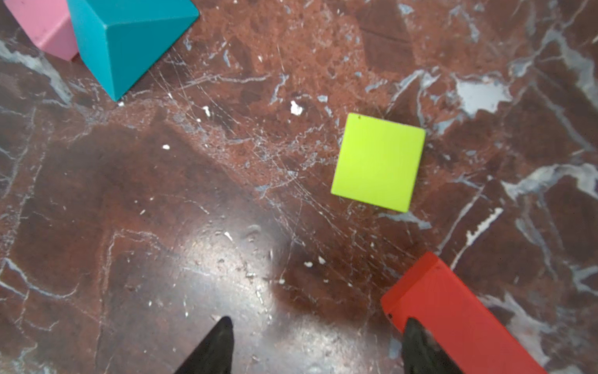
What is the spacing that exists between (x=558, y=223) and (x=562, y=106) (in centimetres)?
4.4

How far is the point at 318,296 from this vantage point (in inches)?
4.76

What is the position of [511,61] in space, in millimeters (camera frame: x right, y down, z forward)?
(88, -48, 103)

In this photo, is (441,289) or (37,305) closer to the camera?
(441,289)

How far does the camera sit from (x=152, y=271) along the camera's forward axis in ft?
0.444

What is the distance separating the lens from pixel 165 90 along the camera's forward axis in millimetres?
130

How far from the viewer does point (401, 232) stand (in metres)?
0.113

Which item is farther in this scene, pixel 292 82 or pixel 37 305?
pixel 37 305

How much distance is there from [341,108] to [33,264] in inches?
6.84

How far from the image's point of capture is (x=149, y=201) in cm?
13.4

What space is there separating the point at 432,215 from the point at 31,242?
0.199 meters

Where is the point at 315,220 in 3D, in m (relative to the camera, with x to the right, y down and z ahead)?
(0.008, 0.014, 0.120)

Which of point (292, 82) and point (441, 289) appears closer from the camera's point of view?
point (441, 289)

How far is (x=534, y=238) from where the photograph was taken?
10.4 centimetres

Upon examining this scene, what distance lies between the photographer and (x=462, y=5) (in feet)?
0.344

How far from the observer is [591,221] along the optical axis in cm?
10.0

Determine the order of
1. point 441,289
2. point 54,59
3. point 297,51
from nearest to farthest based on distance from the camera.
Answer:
point 441,289 → point 297,51 → point 54,59

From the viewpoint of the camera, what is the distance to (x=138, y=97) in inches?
5.22

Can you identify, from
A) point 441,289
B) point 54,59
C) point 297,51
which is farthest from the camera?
point 54,59

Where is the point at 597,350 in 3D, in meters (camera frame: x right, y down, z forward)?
(0.121, 0.061, 0.102)

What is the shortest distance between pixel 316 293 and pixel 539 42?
136 millimetres

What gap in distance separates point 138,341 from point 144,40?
0.432ft

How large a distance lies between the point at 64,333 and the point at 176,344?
62mm
